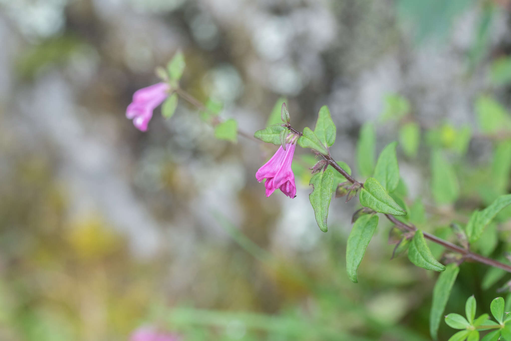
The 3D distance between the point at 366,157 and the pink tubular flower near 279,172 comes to 6.7 cm.
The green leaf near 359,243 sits 13.8 cm from the camera.
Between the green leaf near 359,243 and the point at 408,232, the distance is 1.9 cm.
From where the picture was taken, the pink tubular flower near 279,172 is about 13.6 cm away.
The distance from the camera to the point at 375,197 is 13.2 cm.
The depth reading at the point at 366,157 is 19.0 cm.
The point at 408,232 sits 14.5 cm from the camera.
